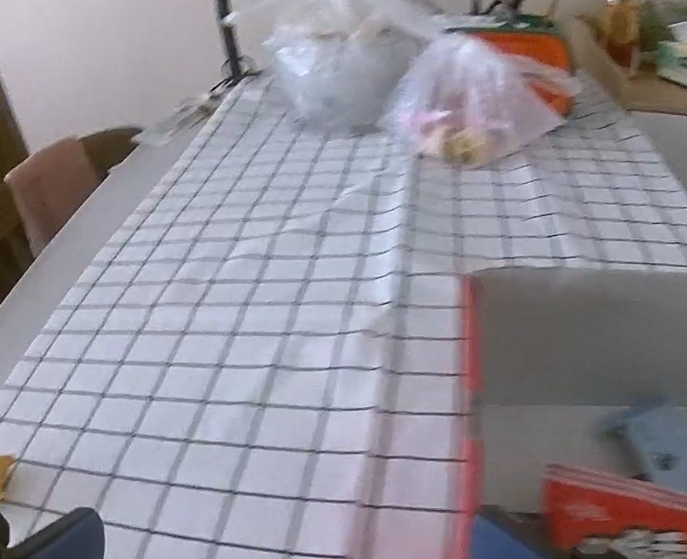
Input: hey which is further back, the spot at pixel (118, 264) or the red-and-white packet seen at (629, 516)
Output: The spot at pixel (118, 264).
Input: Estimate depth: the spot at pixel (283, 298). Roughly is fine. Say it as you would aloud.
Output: Twenty inches.
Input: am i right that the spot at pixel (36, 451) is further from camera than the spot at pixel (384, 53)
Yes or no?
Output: No.
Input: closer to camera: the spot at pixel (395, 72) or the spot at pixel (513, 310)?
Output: The spot at pixel (513, 310).
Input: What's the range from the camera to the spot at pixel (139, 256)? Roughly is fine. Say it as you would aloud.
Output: Twenty-four inches.
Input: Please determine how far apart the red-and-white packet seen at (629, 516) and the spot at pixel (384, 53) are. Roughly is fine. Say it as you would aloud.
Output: Twenty-five inches.
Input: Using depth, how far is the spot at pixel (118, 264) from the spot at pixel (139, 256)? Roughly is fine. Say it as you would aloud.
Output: One inch.
